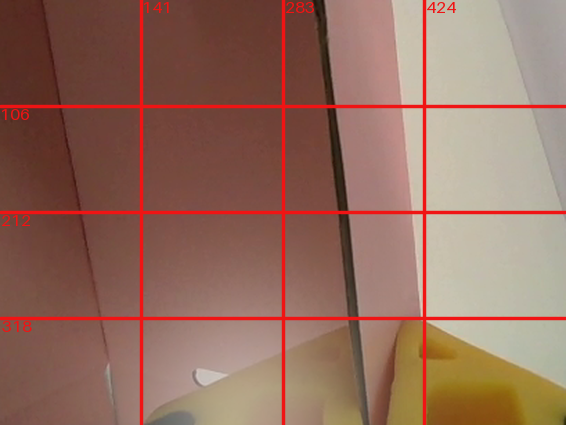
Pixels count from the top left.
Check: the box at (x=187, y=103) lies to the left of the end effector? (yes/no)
Yes.
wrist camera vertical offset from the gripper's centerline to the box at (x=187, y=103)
0.022 m up.
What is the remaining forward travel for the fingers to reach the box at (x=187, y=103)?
0.070 m.
